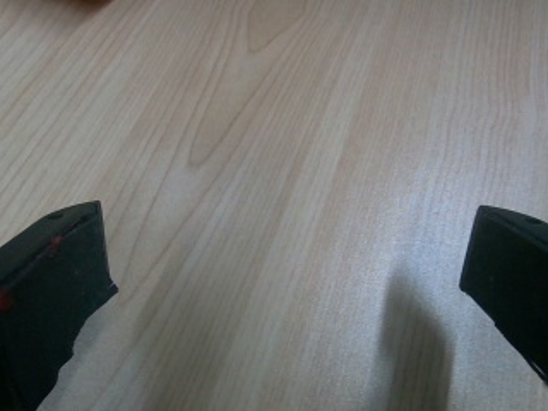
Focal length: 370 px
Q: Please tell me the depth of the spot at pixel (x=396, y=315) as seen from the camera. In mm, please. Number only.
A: 108
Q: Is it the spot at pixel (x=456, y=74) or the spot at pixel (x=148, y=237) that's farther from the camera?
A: spot at pixel (x=456, y=74)
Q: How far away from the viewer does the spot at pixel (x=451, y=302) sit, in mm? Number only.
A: 110
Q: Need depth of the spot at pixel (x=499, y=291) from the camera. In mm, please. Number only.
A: 82
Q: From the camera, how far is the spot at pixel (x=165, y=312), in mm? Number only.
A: 106
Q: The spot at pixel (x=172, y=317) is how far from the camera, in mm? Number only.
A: 105
